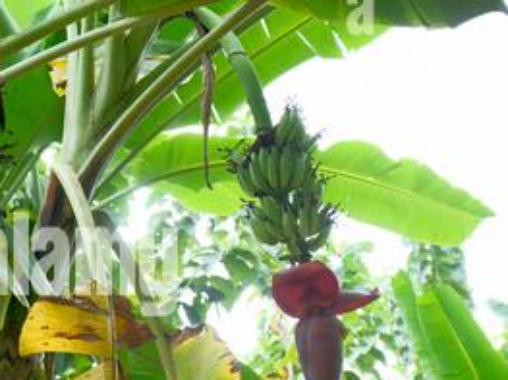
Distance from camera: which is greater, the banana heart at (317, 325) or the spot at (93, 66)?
spot at (93, 66)
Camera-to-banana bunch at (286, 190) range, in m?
2.67
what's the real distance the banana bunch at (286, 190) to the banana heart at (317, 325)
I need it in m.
0.28
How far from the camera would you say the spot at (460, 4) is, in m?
2.50
